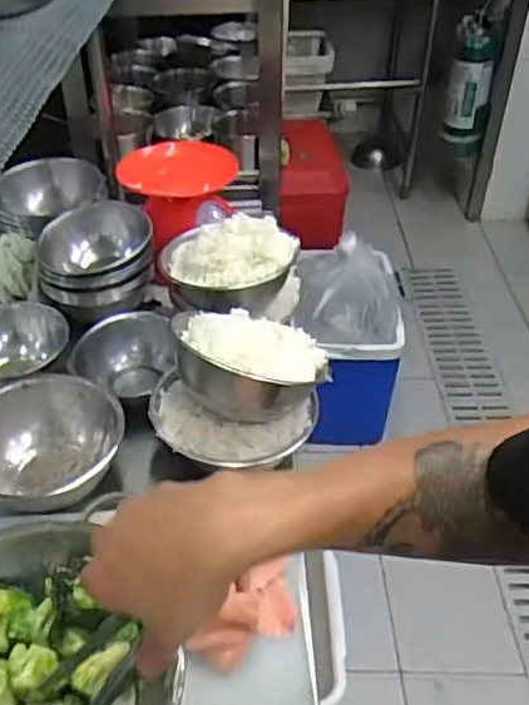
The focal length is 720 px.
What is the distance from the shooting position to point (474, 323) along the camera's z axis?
2575 mm

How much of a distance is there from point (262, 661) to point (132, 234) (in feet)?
2.036

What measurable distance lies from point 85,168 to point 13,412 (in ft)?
1.684

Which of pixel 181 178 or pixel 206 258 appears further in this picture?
pixel 181 178

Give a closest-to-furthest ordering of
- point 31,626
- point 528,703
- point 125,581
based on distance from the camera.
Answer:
point 125,581 → point 31,626 → point 528,703

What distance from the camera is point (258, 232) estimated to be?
2.876 ft

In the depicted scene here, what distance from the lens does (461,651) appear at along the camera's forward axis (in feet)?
5.066

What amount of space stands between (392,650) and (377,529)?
1.276 m

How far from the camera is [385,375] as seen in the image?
5.939ft

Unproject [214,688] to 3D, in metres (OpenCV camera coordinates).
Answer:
(-0.040, 0.270, 0.568)

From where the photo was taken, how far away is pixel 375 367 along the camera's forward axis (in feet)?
5.944

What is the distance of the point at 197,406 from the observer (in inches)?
28.91

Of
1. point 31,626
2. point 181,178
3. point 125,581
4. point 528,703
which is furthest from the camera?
point 528,703

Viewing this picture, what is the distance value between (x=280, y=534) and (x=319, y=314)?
146.6cm

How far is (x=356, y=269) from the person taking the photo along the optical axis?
6.162 ft

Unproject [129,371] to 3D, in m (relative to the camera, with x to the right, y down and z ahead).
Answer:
(-0.173, 0.024, 0.914)

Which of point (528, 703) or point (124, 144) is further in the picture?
point (528, 703)

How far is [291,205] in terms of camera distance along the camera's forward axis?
2259 millimetres

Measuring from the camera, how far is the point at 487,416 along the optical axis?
87.33 inches

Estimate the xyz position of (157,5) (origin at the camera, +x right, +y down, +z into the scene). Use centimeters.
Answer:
(-17.0, -54.7, 114.2)

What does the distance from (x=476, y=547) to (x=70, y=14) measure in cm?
60.5

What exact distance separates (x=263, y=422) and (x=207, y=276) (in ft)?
0.721

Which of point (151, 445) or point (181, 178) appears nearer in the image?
point (151, 445)
